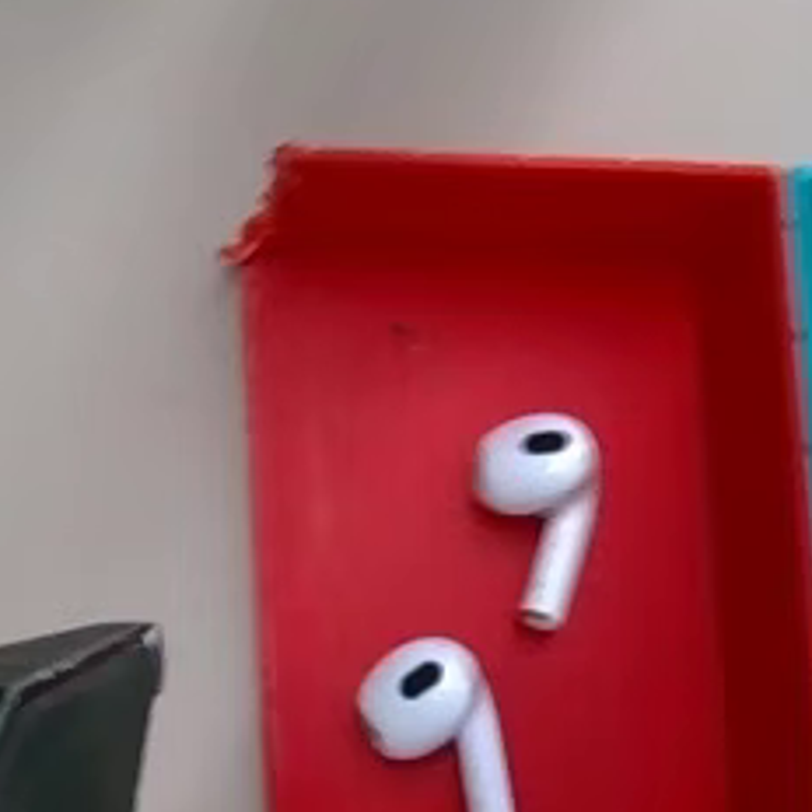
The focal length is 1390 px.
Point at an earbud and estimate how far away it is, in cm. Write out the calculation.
Position in the image: (425, 698)
Endpoints: (403, 759), (500, 726)
Size in the image = √((500 - 403)² + (759 - 726)²) = 102 px
Physical size ≈ 1.5 cm
Depth = focal length × physical size / size in the image = 1390 × 1.5 / 102 = 20.4 cm
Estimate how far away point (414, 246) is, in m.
0.210
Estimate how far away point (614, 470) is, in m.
0.218
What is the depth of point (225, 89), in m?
0.213
